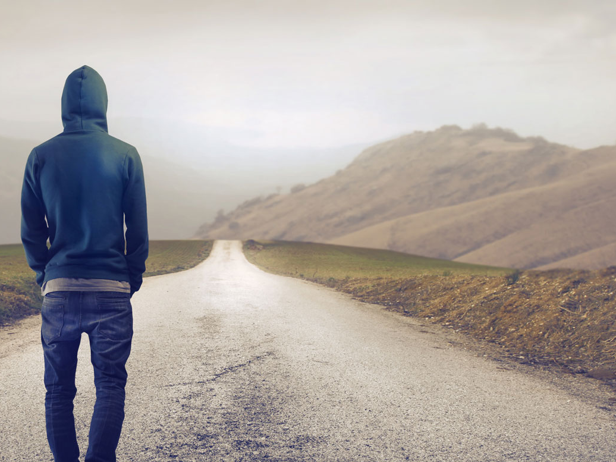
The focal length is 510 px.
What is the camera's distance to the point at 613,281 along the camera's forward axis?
10.8m

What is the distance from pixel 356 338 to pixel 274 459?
18.2 feet

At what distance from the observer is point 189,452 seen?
3.83m

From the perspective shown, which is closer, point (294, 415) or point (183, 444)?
point (183, 444)

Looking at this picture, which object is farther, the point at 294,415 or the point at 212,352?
the point at 212,352

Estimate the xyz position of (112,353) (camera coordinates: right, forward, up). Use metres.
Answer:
(-1.22, 2.99, -0.77)

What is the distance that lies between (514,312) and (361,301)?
558 cm

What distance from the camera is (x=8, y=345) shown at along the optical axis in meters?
7.57

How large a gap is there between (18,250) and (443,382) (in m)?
46.7

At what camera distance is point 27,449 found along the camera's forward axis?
371cm

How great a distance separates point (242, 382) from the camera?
590 cm

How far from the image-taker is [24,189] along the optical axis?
3198mm

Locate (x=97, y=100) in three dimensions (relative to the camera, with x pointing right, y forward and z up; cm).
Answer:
(-146, 333, 91)

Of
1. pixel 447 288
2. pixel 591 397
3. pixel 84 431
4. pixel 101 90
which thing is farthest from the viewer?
pixel 447 288

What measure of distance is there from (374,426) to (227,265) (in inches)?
1210

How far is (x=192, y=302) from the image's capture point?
13060mm

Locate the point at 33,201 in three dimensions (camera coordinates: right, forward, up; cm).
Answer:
(-184, 314, 20)

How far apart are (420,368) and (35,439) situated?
505 centimetres

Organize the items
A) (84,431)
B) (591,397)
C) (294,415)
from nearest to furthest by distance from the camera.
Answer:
(84,431) < (294,415) < (591,397)

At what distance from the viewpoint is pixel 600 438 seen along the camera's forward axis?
4.95 metres

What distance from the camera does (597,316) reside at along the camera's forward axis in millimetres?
9380

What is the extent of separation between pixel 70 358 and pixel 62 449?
0.56 m

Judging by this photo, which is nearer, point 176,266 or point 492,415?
point 492,415
